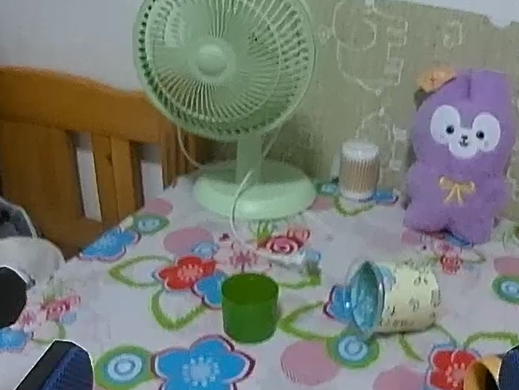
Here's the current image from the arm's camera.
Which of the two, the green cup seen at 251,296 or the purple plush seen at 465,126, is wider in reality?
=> The purple plush
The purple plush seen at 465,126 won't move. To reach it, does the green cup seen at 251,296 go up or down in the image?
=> Up
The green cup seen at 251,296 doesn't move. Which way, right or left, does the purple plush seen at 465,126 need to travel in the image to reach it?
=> Left
